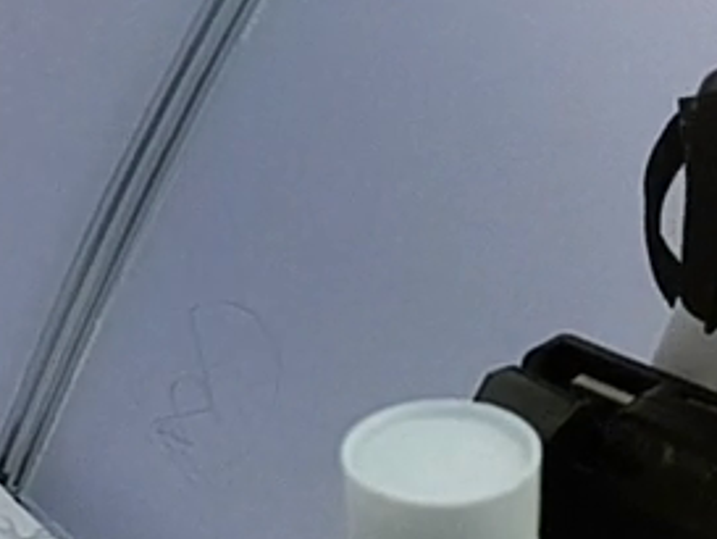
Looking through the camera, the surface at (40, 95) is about 65 centimetres away.
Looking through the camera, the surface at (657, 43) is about 62 centimetres away.
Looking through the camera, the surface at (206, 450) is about 74 centimetres away.
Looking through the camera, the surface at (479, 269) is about 66 centimetres away.
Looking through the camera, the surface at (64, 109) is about 67 centimetres away.
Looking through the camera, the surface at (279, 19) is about 75 centimetres away.
